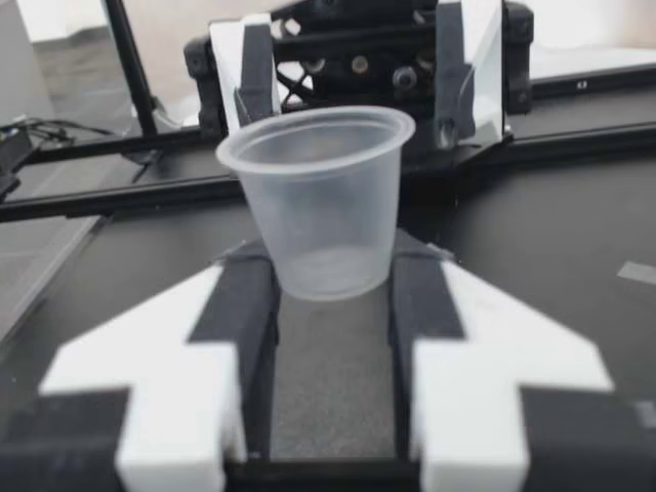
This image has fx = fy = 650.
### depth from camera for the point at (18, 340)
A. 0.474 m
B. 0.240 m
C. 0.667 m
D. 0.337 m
A.

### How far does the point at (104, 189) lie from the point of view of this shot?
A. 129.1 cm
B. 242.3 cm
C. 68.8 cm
C.

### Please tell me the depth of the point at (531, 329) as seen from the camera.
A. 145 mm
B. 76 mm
B.

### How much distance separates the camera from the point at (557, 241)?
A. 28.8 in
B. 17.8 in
B.

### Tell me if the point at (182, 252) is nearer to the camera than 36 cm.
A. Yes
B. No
B.

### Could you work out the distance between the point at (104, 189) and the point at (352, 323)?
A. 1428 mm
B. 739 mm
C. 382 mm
C.

